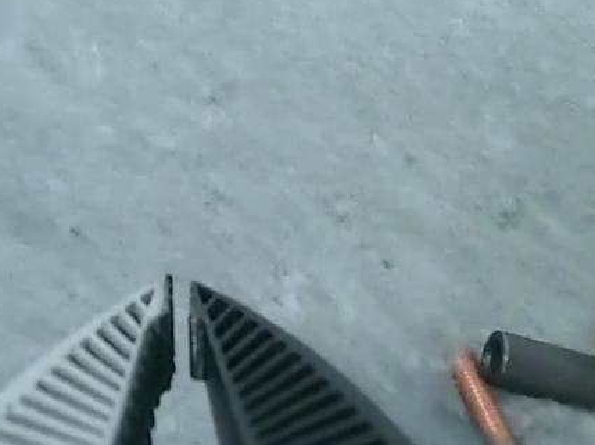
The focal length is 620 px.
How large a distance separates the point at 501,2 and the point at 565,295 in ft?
0.504

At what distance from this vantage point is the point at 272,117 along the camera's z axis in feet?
0.816

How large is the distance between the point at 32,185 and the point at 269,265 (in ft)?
0.285

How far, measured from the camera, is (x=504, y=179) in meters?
0.247

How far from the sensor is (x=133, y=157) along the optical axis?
224mm

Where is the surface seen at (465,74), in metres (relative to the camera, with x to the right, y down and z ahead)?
(0.073, -0.065, 0.277)

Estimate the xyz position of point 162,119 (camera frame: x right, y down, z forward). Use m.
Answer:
(-0.052, -0.040, 0.237)

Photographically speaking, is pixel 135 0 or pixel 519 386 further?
pixel 135 0

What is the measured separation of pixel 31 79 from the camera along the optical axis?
24.0cm

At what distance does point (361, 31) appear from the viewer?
28.2cm

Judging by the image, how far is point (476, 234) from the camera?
233 mm

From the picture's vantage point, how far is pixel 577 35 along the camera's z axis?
0.300 meters

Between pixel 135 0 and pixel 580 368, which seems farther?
pixel 135 0

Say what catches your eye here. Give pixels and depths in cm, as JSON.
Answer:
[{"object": "sleeve", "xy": [545, 369], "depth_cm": 19.8}]

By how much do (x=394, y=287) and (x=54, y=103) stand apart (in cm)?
14.5

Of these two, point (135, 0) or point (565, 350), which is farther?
point (135, 0)

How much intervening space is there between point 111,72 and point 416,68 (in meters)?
0.130

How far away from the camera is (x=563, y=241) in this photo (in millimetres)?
237
